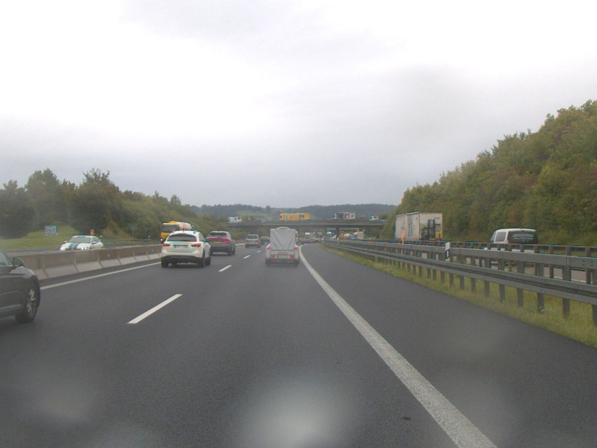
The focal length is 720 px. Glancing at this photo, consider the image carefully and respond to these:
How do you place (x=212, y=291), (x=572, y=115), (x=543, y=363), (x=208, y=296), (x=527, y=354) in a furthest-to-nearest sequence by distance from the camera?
(x=572, y=115) → (x=212, y=291) → (x=208, y=296) → (x=527, y=354) → (x=543, y=363)

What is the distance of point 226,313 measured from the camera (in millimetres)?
14104

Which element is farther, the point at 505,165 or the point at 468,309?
the point at 505,165

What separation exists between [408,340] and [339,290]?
9724mm

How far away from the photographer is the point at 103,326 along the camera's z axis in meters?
11.8

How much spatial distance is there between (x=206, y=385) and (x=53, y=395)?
4.87ft

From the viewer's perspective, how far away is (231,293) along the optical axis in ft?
61.2

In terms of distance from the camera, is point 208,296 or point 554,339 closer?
point 554,339

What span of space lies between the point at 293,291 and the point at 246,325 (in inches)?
285

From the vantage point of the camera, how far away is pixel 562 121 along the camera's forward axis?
7994cm

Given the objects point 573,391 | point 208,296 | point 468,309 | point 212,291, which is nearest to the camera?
point 573,391

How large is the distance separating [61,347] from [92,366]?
63.2 inches

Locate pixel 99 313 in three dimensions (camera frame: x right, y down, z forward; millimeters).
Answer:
(-3796, 1631, 13749)

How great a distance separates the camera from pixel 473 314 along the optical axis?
14.4 m

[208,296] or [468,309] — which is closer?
[468,309]

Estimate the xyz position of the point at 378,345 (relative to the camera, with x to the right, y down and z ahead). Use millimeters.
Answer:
(1127, 1622, 10114)

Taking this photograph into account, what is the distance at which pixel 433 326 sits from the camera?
1228 cm

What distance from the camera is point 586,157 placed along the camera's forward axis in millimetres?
59955

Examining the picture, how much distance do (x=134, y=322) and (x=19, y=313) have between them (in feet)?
6.07

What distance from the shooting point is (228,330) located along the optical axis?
1148 centimetres

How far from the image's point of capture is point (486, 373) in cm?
807

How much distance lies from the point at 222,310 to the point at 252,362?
582 cm

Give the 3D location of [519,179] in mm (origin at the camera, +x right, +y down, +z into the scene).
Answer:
(21983, -4180, 72019)
